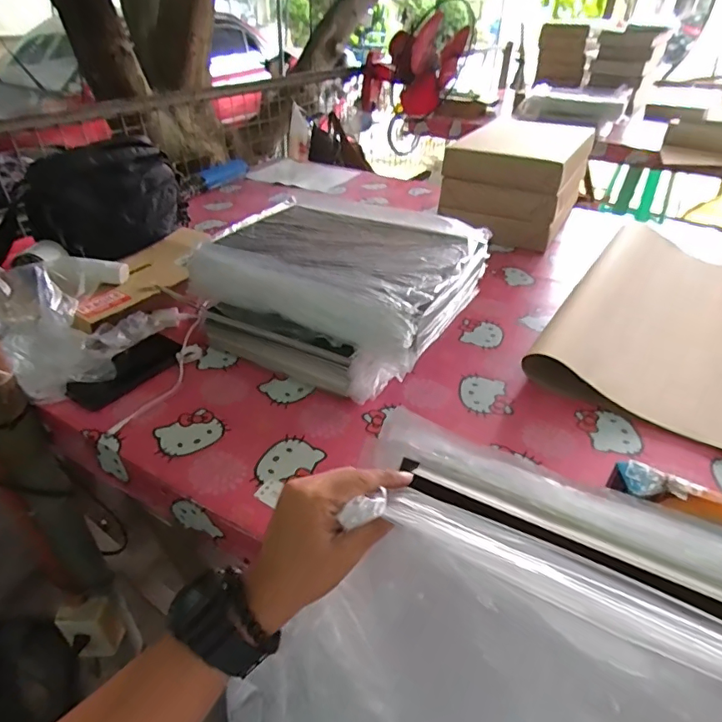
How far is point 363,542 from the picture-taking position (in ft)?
1.081

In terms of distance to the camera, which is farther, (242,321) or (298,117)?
(298,117)

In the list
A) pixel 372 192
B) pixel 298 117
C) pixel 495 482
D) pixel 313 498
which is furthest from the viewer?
pixel 298 117

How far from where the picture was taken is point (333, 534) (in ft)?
1.058

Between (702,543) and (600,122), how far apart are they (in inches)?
83.43

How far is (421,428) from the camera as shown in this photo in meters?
0.421

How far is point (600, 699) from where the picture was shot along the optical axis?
0.883 feet

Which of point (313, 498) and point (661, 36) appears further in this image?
point (661, 36)

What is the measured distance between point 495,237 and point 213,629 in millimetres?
998

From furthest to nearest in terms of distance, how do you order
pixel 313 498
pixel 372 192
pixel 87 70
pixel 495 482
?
pixel 87 70 → pixel 372 192 → pixel 495 482 → pixel 313 498

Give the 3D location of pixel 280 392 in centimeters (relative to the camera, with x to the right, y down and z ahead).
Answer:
(-11.4, 4.4, 69.7)

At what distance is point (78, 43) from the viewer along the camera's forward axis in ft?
6.269

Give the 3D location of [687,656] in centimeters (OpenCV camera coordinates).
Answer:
(16.2, 14.7, 24.5)

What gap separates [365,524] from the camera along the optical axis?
13.01 inches

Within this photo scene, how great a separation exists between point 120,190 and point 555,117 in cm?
184.8

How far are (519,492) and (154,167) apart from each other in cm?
82.9

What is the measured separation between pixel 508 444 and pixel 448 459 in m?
0.253

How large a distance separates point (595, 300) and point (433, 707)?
26.47 inches

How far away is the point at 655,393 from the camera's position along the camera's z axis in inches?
26.59

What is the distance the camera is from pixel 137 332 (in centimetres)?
75.3

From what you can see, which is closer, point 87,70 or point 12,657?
point 12,657

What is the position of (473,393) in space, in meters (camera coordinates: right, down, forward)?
(0.159, 0.047, 0.700)

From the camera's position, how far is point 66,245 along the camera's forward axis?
79.6 centimetres
